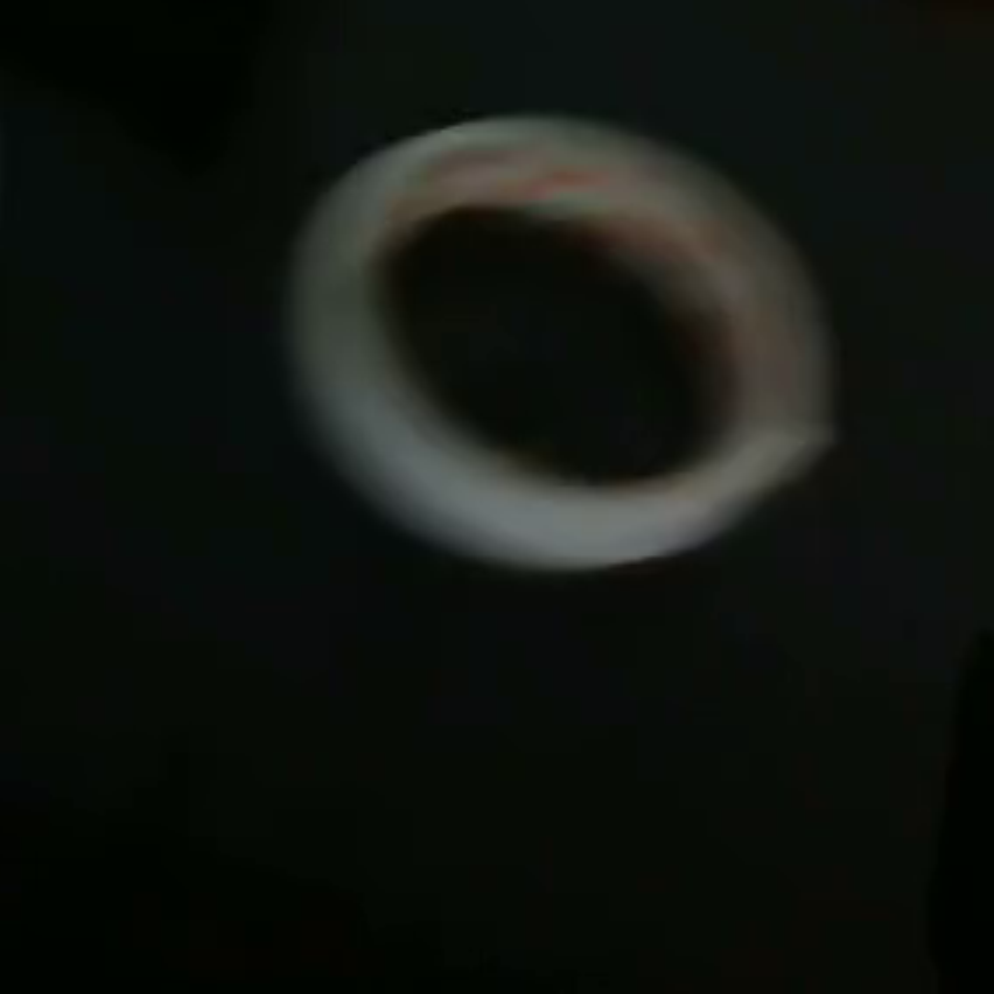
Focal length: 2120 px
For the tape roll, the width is five inches.
